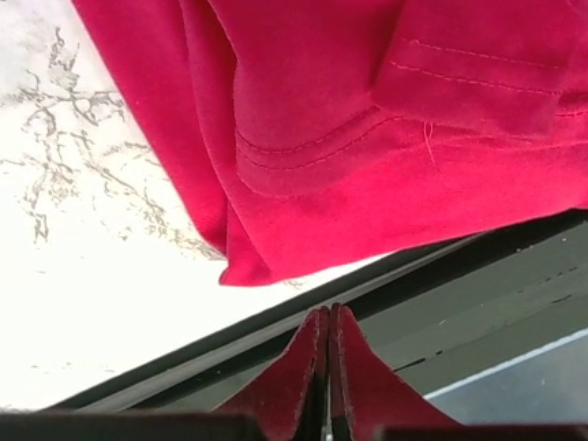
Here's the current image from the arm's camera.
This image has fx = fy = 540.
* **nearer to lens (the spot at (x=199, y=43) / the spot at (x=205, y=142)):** spot at (x=199, y=43)
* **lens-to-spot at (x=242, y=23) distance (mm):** 129
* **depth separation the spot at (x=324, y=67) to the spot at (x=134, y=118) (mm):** 32
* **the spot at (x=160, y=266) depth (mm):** 223
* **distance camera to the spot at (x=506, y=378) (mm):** 366
